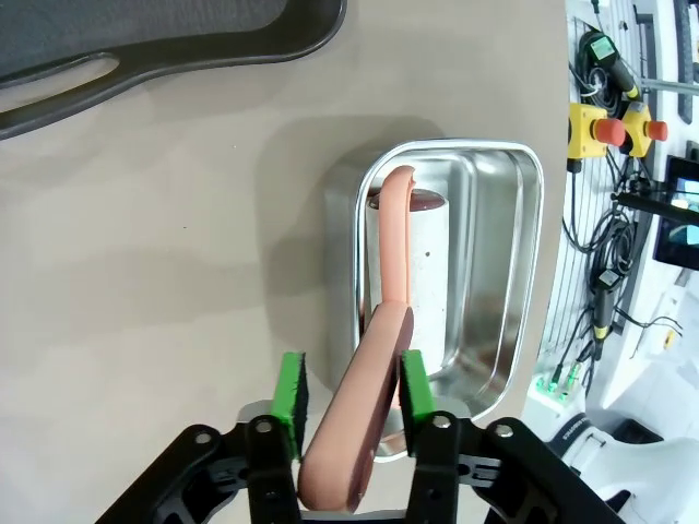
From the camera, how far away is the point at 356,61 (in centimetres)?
19.5

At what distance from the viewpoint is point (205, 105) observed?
16.8cm

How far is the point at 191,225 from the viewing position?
0.600ft

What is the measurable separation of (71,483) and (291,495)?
21.9cm

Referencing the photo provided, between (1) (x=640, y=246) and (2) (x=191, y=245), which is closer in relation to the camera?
(2) (x=191, y=245)

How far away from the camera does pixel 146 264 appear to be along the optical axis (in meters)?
0.178

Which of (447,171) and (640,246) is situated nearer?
(447,171)

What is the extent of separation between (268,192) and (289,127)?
0.035 m

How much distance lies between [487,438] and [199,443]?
0.077 meters

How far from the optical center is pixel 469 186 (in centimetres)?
25.1

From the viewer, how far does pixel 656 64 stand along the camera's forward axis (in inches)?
22.65

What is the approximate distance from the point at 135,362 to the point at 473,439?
0.173 metres

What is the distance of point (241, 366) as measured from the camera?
0.219 meters

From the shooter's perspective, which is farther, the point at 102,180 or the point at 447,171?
the point at 447,171

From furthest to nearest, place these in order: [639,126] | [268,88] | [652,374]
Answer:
[652,374]
[639,126]
[268,88]

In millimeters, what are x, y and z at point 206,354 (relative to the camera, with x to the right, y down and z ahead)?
(-78, 48, 207)

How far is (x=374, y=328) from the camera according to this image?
0.527 ft

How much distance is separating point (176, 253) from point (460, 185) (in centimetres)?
17.9

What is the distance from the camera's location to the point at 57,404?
0.170 m

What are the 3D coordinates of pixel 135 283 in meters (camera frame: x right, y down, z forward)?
(-0.105, 0.007, 0.177)

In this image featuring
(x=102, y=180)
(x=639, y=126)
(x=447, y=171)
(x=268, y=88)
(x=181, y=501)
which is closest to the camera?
(x=181, y=501)

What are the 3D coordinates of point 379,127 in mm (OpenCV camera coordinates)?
(17, -79, 214)

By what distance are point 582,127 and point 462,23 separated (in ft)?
1.115
